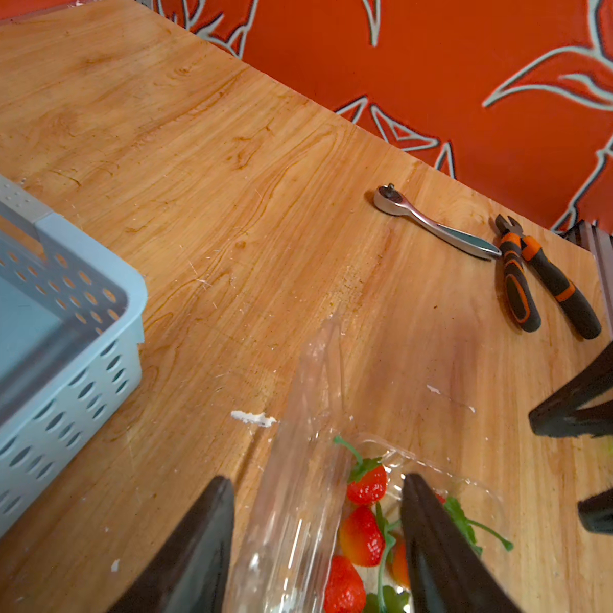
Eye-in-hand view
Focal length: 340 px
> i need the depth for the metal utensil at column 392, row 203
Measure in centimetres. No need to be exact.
about 35 centimetres
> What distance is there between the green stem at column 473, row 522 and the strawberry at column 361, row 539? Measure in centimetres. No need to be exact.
about 8 centimetres
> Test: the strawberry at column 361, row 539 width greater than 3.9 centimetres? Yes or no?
no
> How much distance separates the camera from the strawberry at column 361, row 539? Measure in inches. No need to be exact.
about 7 inches
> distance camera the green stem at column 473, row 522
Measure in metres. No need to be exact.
about 0.22 metres
